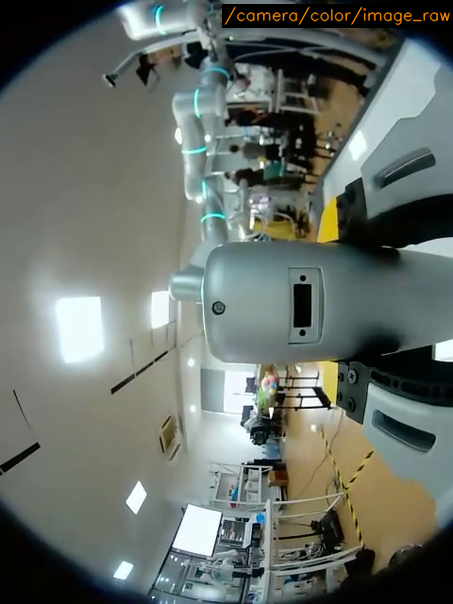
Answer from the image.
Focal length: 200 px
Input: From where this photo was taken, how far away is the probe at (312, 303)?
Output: Depth: 0.07 meters.
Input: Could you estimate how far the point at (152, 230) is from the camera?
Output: About 2.89 meters.
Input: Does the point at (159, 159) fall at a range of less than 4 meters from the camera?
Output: Yes
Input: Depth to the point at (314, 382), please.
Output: It's roughly 2.57 meters from the lens.
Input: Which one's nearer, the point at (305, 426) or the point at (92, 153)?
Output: Pretty sure it's the point at (92, 153).
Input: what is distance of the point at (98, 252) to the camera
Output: Looks like 1.77 meters.
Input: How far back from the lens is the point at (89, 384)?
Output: Approximately 1.55 meters.
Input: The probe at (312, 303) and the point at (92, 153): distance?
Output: About 2.44 meters, straight-line.
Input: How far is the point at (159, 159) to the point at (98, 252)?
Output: I get 2.07 meters.
